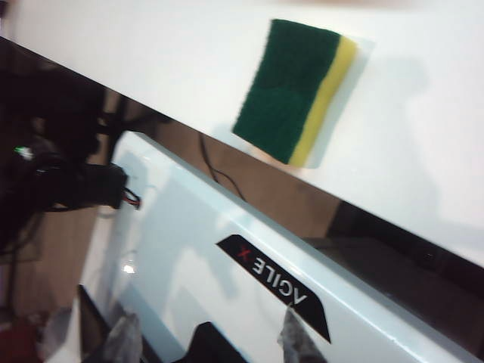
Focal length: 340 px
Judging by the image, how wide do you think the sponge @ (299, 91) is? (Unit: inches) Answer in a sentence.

To grasp the sponge @ (299, 91), the gripper must open about 2.8 inches.

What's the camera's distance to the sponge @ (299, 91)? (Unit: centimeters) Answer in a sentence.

The sponge @ (299, 91) sits 26.7 centimeters from the camera.

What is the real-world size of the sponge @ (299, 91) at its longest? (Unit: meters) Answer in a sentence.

The physical length of the sponge @ (299, 91) comes to roughly 0.101 meters.

